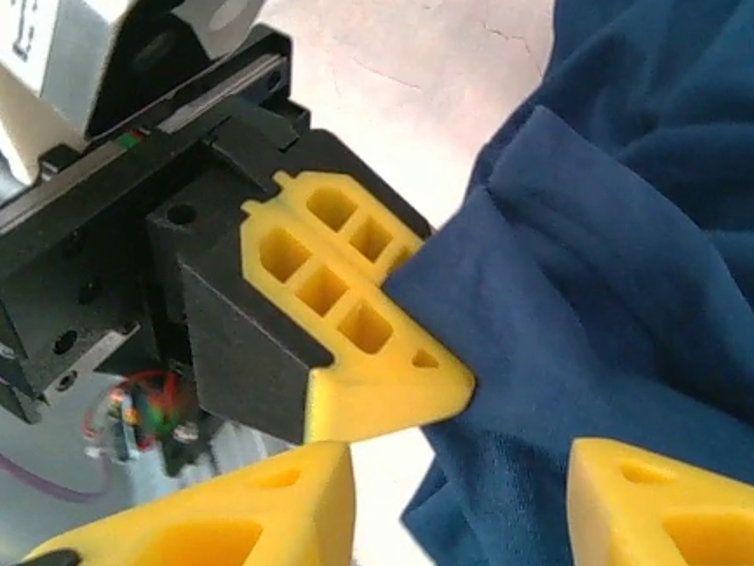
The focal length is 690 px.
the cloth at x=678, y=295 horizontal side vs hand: right
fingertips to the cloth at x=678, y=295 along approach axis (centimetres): 6.3
